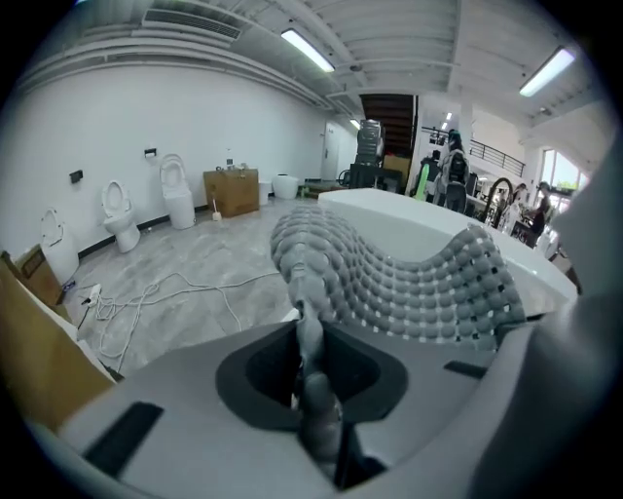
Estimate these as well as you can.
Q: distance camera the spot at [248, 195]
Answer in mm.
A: I'd say 2118 mm.
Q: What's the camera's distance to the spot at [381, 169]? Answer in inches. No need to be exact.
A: Roughly 105 in from the viewpoint.
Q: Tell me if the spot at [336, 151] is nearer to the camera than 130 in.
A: no
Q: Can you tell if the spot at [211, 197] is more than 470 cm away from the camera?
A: no
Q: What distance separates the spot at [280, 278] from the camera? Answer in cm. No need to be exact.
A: Close to 95 cm.
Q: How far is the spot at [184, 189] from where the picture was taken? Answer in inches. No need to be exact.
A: Roughly 59 in from the viewpoint.
